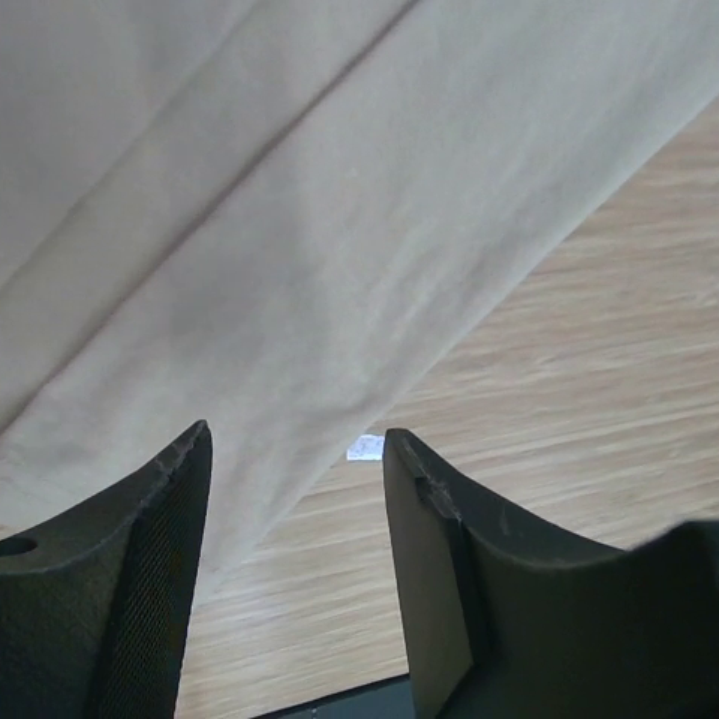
Ignoring sideways offset, the tan cloth near 478,131 is ahead of the fingertips along the gripper's axis by 9 cm.
Measured left/right from the fingertips, the tan cloth near 478,131 sits 6 cm right.
